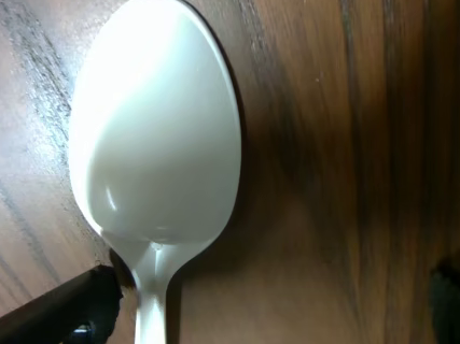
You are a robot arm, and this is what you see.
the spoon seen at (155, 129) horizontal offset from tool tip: Left: 2.3 cm.
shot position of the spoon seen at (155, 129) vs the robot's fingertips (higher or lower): Higher.
